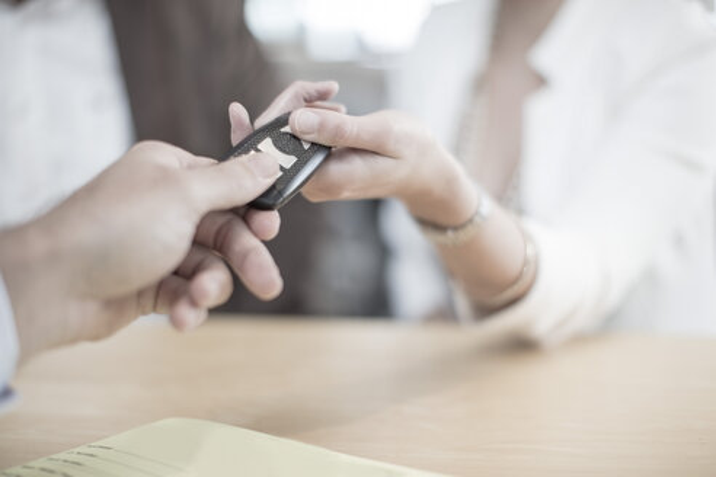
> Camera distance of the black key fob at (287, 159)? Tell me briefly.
The depth of the black key fob at (287, 159) is 22.9 in.
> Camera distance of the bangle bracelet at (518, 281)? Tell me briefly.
The depth of the bangle bracelet at (518, 281) is 30.9 in.
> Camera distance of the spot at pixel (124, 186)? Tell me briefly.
The depth of the spot at pixel (124, 186) is 20.6 in.
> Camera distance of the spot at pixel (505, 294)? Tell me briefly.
The depth of the spot at pixel (505, 294) is 31.4 in.
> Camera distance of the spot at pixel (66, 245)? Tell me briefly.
The depth of the spot at pixel (66, 245) is 20.1 in.
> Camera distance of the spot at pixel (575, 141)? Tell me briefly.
The depth of the spot at pixel (575, 141) is 39.9 in.
